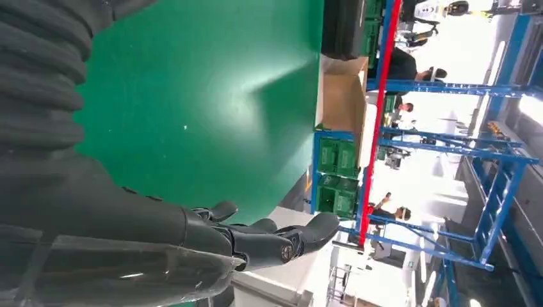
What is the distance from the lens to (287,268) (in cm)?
130.0

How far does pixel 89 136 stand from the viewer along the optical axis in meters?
0.260
